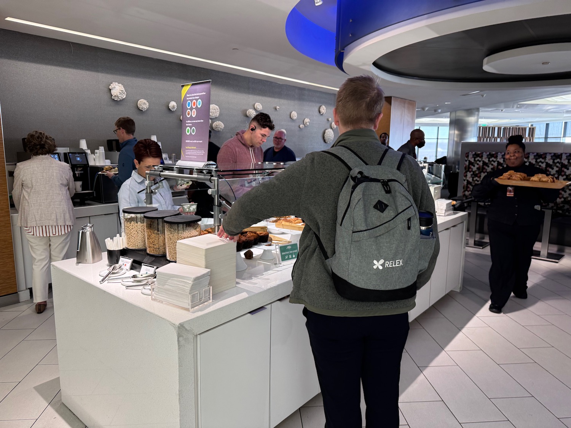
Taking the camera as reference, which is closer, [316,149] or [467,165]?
[467,165]

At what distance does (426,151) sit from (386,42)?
68.0 ft

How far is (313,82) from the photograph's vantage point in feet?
26.2

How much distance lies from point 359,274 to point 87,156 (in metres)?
4.38

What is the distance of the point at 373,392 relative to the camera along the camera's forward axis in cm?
159

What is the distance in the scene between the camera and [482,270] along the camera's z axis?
517 cm

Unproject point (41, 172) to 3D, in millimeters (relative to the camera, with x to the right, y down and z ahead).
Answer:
(-2243, -385, 3592)

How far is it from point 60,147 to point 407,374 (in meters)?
4.75

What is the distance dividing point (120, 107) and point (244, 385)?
4967 mm

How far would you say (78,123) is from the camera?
17.0 ft

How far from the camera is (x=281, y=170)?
97.7 inches

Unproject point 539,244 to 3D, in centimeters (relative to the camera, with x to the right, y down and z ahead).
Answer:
(422, 50, 648)

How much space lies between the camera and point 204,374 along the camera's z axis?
5.24ft

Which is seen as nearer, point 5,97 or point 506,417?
point 506,417

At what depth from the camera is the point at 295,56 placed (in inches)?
223

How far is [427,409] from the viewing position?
7.80 ft

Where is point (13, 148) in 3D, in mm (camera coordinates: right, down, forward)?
(-3255, -788, 4672)

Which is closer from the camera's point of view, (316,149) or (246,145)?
(246,145)

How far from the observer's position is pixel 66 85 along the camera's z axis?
16.5 feet

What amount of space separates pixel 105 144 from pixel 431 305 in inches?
185

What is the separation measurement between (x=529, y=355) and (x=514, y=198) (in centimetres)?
145

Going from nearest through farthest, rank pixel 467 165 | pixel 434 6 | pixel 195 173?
1. pixel 195 173
2. pixel 434 6
3. pixel 467 165

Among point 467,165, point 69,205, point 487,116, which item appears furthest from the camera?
point 487,116
